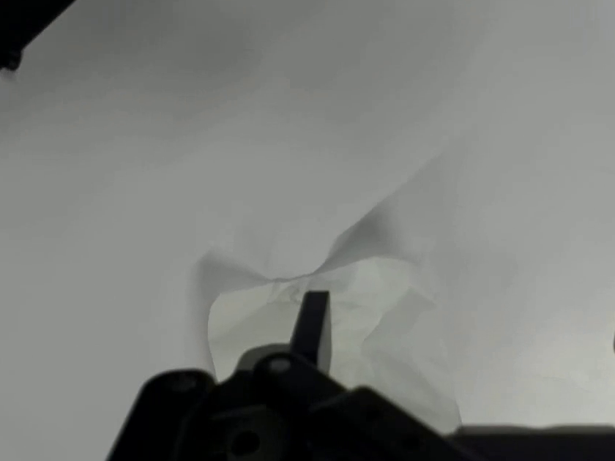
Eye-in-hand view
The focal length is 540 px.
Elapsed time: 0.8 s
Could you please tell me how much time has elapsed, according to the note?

0.8 s

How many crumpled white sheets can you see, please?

There is one crumpled white sheet.

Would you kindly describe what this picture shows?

A black gripper is seen from above in front of a crumpled, thin white sheet lying on a plain, pale grey surface.

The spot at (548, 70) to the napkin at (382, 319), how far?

14.2 centimeters.

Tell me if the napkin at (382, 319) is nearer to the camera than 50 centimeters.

Yes.

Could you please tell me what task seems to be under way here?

The gripper seems to be handling a thin, crumpled white sheet on a pale surface.

